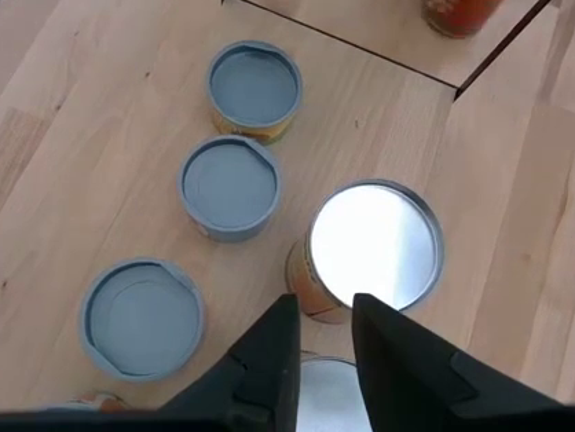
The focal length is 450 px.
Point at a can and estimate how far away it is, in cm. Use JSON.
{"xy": [253, 77], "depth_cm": 30.2}
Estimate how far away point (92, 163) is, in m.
0.350
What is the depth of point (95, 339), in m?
0.233
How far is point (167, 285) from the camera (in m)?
0.241
